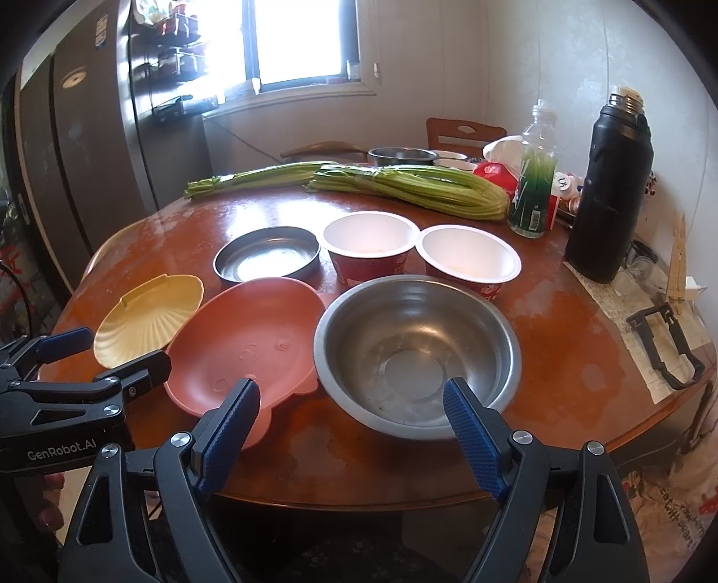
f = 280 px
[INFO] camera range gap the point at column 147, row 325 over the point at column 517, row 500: 8.2 inches.
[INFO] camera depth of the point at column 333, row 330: 7.9 inches.
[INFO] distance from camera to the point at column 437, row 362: 8.6 inches.
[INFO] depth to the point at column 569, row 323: 9.5 inches.
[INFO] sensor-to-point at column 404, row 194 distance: 18.0 inches.
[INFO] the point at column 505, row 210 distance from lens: 15.2 inches.
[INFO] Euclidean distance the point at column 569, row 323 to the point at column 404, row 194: 13.5 inches.
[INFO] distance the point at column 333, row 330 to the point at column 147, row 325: 9.0 inches.
